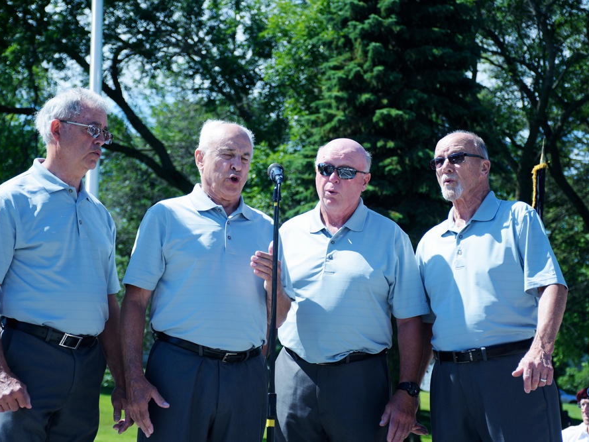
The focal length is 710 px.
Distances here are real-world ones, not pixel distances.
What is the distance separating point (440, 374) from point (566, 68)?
17.5 m

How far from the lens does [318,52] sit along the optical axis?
1744cm

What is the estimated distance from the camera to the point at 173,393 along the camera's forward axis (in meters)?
3.60

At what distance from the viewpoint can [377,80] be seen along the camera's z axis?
1409 cm

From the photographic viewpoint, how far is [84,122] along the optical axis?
12.5 ft

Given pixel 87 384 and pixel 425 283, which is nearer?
pixel 87 384

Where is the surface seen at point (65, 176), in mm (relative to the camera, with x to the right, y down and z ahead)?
(-1235, -239, 3835)

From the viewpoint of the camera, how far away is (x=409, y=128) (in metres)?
13.9

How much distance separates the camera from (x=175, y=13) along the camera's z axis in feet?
59.5

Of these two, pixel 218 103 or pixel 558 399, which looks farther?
pixel 218 103

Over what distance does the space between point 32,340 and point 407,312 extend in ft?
6.93

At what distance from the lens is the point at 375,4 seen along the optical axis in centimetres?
1466

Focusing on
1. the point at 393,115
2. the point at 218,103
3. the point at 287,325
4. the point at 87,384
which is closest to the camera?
the point at 87,384

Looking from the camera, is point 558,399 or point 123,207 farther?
point 123,207

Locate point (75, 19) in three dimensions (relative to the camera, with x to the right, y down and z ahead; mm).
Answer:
(-5195, -4771, 16869)

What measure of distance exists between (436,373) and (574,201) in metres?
16.7

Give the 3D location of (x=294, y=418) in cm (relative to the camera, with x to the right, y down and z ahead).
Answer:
(0, 116, 420)

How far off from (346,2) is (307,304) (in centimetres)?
1142

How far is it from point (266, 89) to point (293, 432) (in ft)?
50.3

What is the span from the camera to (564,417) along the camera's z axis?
959 centimetres

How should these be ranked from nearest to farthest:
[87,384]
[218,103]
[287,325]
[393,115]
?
[87,384] < [287,325] < [393,115] < [218,103]

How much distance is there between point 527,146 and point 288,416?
16.3m

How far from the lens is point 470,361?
4002 mm
